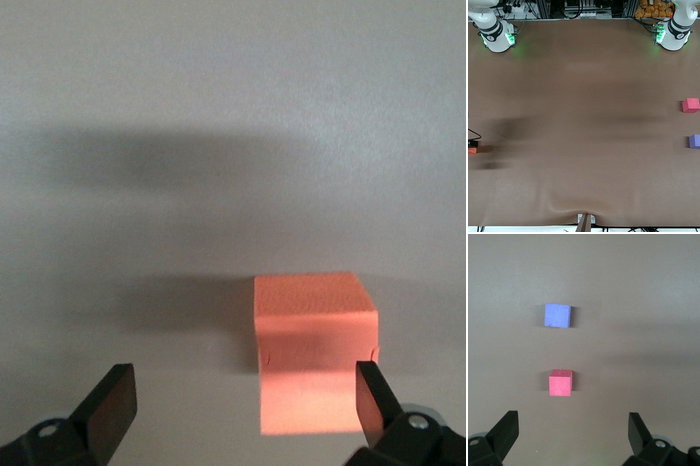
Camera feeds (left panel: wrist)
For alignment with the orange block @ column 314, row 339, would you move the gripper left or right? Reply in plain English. Hmm, right.
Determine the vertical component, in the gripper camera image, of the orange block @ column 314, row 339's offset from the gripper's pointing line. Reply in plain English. Move 1.0 cm up.
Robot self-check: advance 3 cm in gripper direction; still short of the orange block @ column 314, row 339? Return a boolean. False
